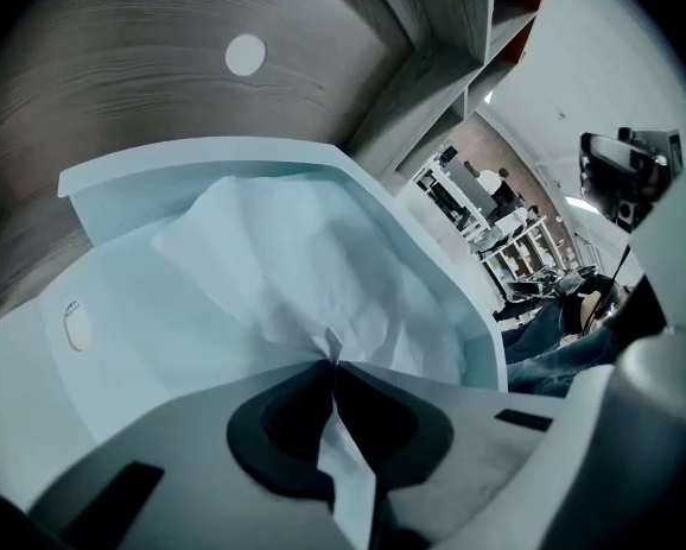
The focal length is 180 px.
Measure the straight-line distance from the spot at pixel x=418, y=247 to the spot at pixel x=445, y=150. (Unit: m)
Approximately 2.950 meters.
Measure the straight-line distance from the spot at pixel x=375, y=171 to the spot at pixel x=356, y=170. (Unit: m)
Approximately 0.256 meters.
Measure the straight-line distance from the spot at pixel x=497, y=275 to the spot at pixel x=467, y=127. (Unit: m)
Approximately 3.619 meters.
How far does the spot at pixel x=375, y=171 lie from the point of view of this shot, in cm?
Approximately 38.5 centimeters.
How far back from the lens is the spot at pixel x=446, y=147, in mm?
Approximately 2053 millimeters.
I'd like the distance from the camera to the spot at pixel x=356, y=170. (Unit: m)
Approximately 0.174 meters.
